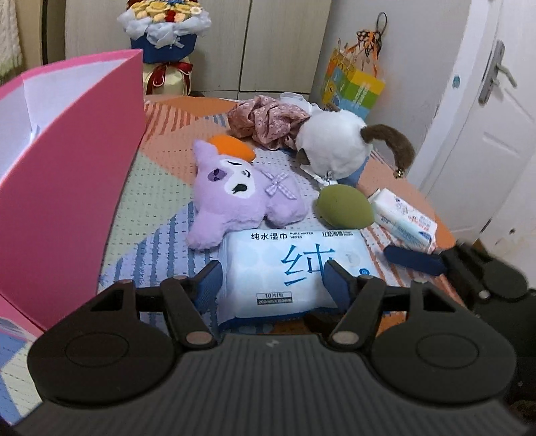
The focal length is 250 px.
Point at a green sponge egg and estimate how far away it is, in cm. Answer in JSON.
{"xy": [344, 206], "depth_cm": 20.6}
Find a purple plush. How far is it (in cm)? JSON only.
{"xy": [234, 194], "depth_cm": 18.2}
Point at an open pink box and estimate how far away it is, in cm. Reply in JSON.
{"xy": [67, 187], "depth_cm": 10.3}
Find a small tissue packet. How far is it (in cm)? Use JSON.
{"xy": [402, 218], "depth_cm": 22.5}
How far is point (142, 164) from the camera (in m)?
0.245
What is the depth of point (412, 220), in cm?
22.4
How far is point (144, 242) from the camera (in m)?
0.176
